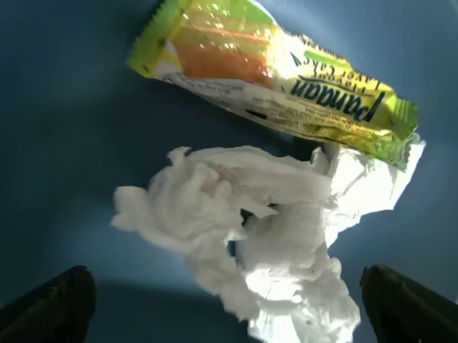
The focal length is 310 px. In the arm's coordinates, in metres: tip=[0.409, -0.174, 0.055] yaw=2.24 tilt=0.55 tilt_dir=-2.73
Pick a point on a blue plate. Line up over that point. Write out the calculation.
Blue plate: pixel (68, 127)
Spot straight below the gripper: (217, 269)
Error right in the image ≈ -0.061 m
Error up in the image ≈ 0.055 m
Image right, in the arm's axes = (cos(yaw), sin(yaw)) = (cos(2.24), sin(2.24)) = (-0.620, 0.784)
Image up, in the arm's axes = (-sin(yaw), cos(yaw)) = (-0.784, -0.620)
Move = error right × image right + error up × image up = -0.061 × (-0.620, 0.784) + 0.055 × (-0.784, -0.620) = (-0.005, -0.082) m
New position = tip + move = (0.409, -0.174) + (-0.005, -0.082) = (0.404, -0.256) m
Length of the move = √((-0.005)² + (-0.082)²) = 0.082 m
Lined up to begin with (within 0.02 m)? 0.082 ≥ 0.02, so no
